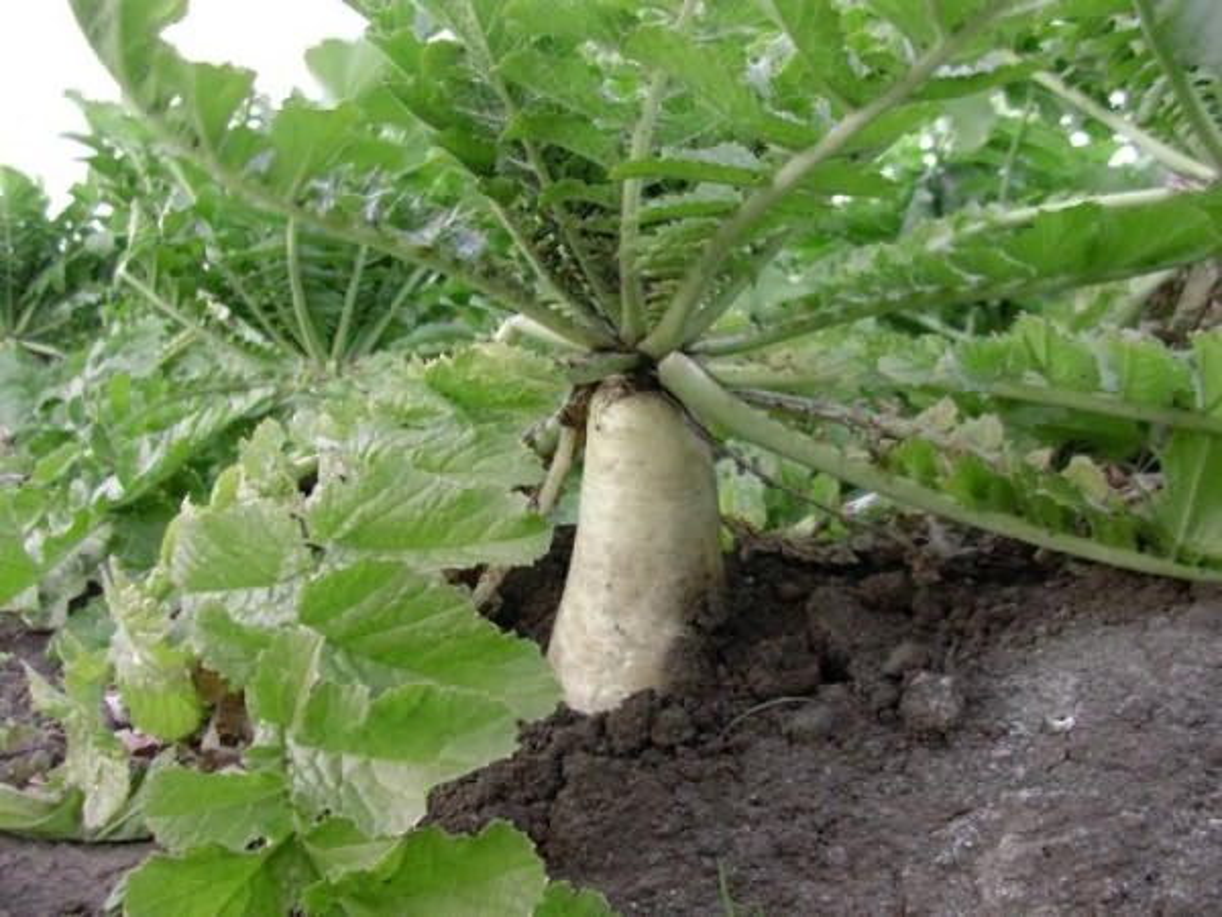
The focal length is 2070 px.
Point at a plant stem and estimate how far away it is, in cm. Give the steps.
Location: (958, 294)
Endpoints: (693, 351), (1198, 192)
Apparent size = sqrt((1198 - 693)^2 + (351 - 192)^2) = 529 px
Physical size ≈ 27.0 cm
Distance from the camera = focal length * physical size / apparent size = 2070 * 27.0 / 529 = 105.7 cm
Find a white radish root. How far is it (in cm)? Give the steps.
Location: (634, 549)
Endpoints: (609, 708), (658, 394)
Apparent size = sqrt((658 - 609)^2 + (708 - 394)^2) = 318 px
Physical size ≈ 16.4 cm
Distance from the camera = focal length * physical size / apparent size = 2070 * 16.4 / 318 = 106.8 cm
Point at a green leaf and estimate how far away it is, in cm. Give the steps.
Location: (422, 636)
Endpoints: (304, 591), (557, 691)
Apparent size = sqrt((557 - 304)^2 + (691 - 591)^2) = 272 px
Physical size ≈ 10.7 cm
Distance from the camera = focal length * physical size / apparent size = 2070 * 10.7 / 272 = 81.4 cm
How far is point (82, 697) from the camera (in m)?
0.94
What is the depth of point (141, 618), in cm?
92.8
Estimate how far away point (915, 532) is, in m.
1.15
